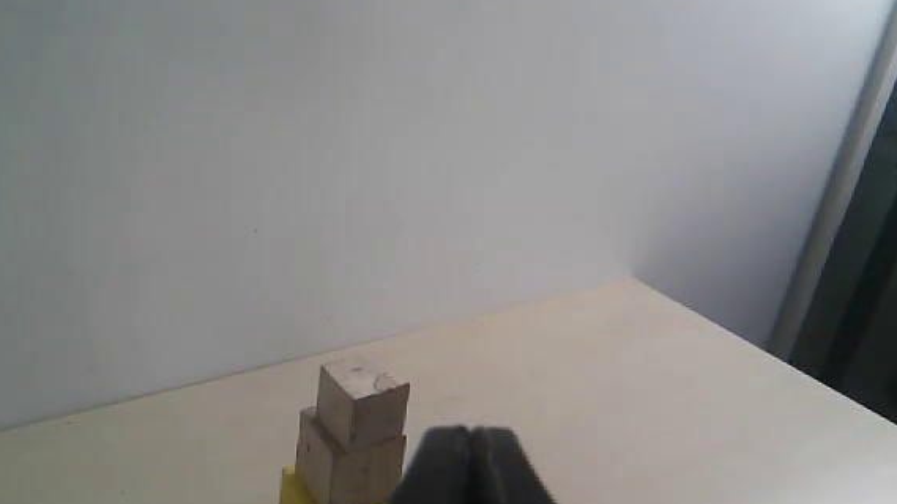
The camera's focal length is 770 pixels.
Query: will need to grip the small cube located at [361, 400], how wide is it
1) 23.6 cm
2) 49.9 cm
3) 5.3 cm
4) 11.2 cm
Result: 3
Query: Report the depth value at the small cube located at [361, 400].
1) 43.9 cm
2) 30.3 cm
Result: 1
